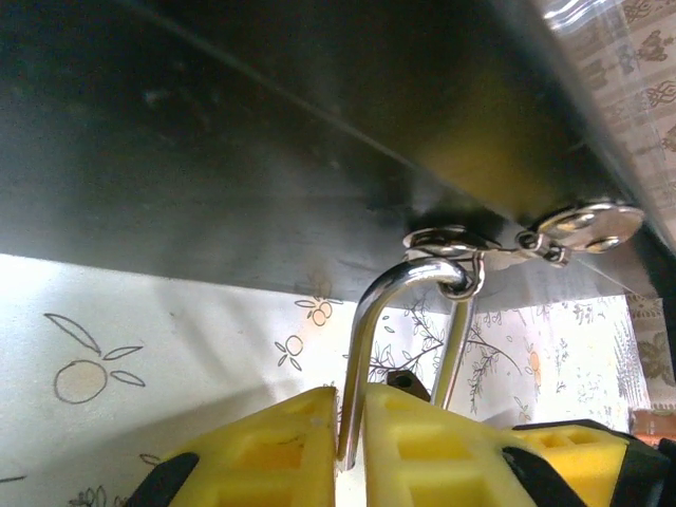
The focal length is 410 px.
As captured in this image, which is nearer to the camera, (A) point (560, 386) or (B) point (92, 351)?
(B) point (92, 351)

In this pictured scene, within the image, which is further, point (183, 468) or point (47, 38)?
point (183, 468)

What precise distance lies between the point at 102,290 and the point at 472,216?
0.237 ft

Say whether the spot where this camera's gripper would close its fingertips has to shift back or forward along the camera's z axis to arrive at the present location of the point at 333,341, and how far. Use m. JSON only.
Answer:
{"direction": "forward", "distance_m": 0.032}

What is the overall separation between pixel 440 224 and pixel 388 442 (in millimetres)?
38

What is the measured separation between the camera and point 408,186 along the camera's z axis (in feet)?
0.19

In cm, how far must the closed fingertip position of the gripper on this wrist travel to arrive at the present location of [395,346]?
5.7

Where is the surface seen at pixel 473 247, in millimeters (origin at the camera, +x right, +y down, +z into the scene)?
(24, -1, 76)

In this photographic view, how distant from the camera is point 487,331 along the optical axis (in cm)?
20.5

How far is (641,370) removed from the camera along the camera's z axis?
49.1cm

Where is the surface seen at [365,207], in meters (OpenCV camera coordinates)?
(0.004, -0.007, 0.064)

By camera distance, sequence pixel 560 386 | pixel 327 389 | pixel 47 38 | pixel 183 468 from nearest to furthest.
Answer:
pixel 47 38
pixel 183 468
pixel 327 389
pixel 560 386

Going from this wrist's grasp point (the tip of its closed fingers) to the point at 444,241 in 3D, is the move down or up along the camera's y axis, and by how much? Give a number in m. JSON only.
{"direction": "up", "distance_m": 0.037}

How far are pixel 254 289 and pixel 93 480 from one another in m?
0.05

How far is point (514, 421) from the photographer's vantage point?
0.21 meters

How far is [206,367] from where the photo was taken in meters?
0.09

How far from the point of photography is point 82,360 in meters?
0.08

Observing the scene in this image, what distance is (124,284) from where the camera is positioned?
0.09m

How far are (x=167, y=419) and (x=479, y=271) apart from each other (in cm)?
7.0

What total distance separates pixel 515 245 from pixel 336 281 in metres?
0.04

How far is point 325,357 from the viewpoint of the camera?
122 millimetres

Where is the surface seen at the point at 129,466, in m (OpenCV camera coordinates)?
(-0.041, 0.041, 0.079)

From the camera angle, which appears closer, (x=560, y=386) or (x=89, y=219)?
(x=89, y=219)

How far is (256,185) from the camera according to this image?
5.6 cm

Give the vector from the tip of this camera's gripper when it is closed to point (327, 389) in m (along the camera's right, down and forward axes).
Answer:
(-0.005, -0.006, -0.006)

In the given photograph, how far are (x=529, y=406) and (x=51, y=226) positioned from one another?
0.773 feet

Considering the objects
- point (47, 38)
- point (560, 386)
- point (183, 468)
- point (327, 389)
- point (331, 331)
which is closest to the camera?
point (47, 38)
